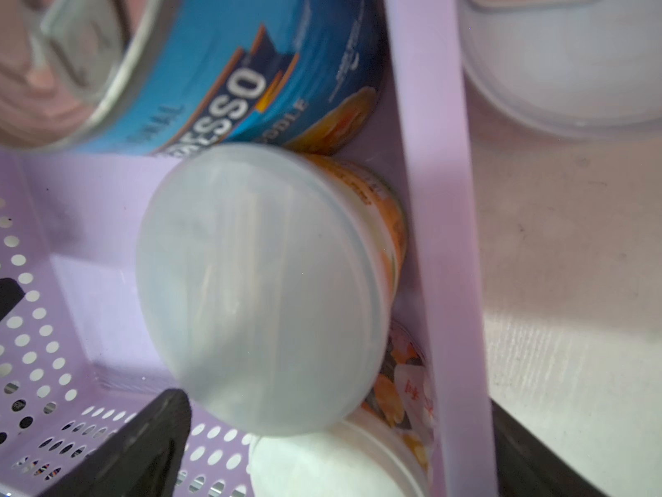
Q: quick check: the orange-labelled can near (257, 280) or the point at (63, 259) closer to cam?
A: the orange-labelled can near (257, 280)
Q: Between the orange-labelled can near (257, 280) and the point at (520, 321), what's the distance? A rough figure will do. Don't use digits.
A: five inches
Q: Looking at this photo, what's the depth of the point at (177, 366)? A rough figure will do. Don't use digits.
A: four inches
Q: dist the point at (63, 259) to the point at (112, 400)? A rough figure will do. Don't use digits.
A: five inches
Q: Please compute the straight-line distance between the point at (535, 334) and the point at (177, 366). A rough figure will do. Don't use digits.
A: six inches
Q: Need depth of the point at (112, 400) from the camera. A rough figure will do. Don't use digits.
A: ten inches
